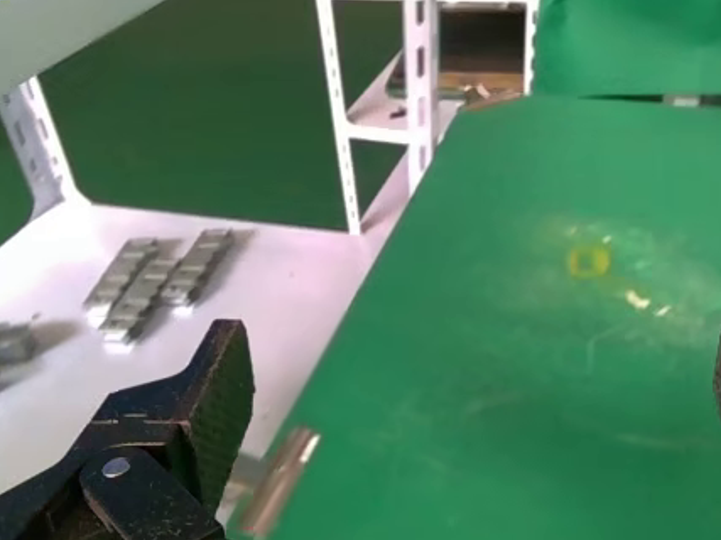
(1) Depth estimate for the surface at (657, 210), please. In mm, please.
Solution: 584
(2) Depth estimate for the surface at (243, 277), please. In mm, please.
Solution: 755
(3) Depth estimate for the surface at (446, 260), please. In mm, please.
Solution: 555
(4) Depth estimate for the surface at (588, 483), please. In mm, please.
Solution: 386
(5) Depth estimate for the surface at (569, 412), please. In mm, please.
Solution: 427
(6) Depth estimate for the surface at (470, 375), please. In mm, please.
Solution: 458
